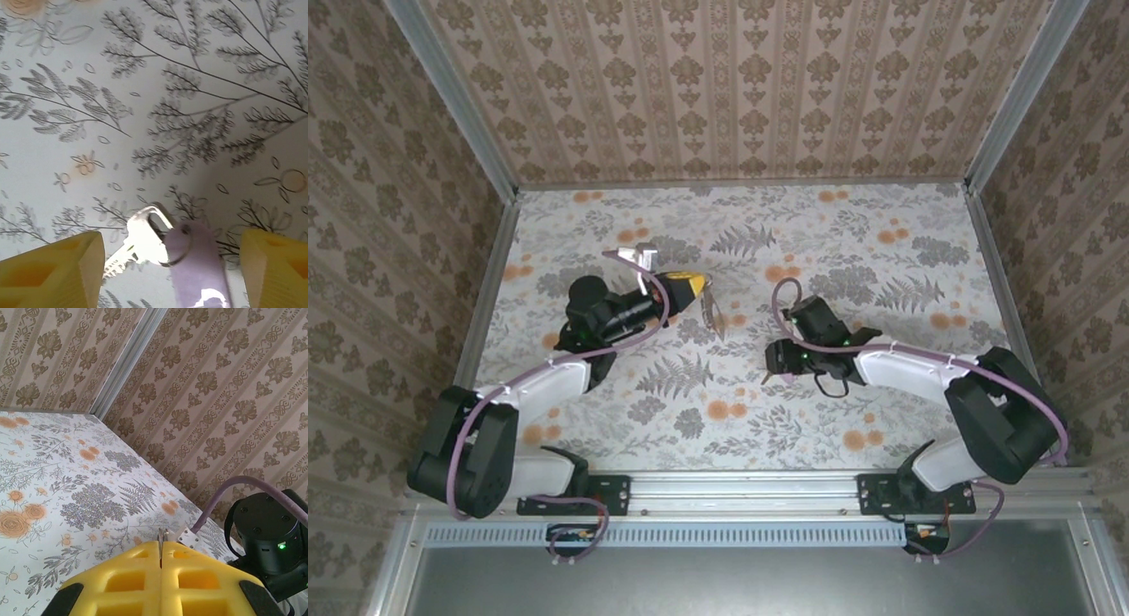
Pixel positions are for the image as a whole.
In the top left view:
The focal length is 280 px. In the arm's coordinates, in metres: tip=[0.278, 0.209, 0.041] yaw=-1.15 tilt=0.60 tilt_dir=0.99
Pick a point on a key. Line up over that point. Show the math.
Key: pixel (141, 238)
Going straight down, the gripper lands at: (194, 223)
Offset right in the image ≈ -0.026 m
Offset up in the image ≈ -0.008 m
Image right, in the arm's axes = (cos(yaw), sin(yaw)) = (cos(-1.15), sin(-1.15)) = (0.408, -0.913)
Image up, in the arm's axes = (-sin(yaw), cos(yaw)) = (0.913, 0.408)
Move = offset right × image right + offset up × image up = -0.026 × (0.408, -0.913) + (-0.008) × (0.913, 0.408) = (-0.018, 0.020) m
New position = tip + move = (0.278, 0.209) + (-0.018, 0.020) = (0.260, 0.229) m
Distance to move = √((-0.018)² + 0.020²) = 0.027 m
Lined up already (within 0.02 m)? 0.027 ≥ 0.02, so no
